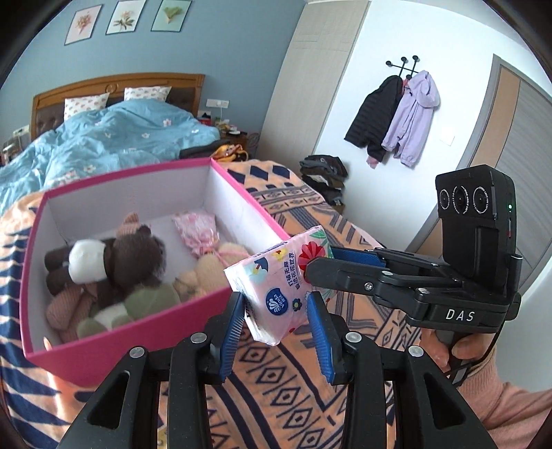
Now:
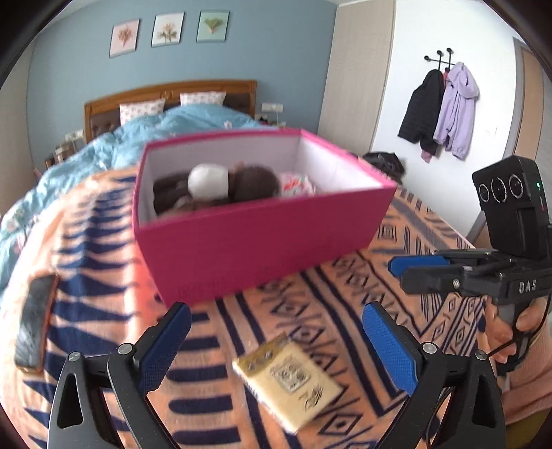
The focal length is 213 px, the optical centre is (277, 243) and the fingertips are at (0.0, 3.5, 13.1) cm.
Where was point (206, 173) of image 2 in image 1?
[81, 256]
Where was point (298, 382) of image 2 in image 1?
out of view
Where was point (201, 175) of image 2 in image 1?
[77, 260]
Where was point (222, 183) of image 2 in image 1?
[97, 268]
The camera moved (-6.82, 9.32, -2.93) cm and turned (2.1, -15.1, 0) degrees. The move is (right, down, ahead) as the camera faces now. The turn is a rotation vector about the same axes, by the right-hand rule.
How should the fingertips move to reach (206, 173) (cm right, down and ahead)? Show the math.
Same point in image 1: (81, 256)
Lens distortion: too large to triangulate
Depth ≈ 21.1 cm
Right of the camera ≈ -7.6 cm
Down from the camera ≈ -7.6 cm
Offset = (right, down, depth) − fingertips = (-7.6, -7.6, 21.1) − (0.0, 3.5, 13.1) = (-7.6, -11.1, 8.0) cm
Between the fingers? no
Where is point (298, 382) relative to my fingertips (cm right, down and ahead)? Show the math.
Same point in image 1: out of view, so can't triangulate
Depth ≈ 13.6 cm
Right of the camera ≈ 1.6 cm
Down from the camera ≈ 10.4 cm
Offset = (right, down, depth) − fingertips = (1.6, 10.4, 13.6) − (0.0, 3.5, 13.1) = (1.6, 6.9, 0.5) cm
Between the fingers? no
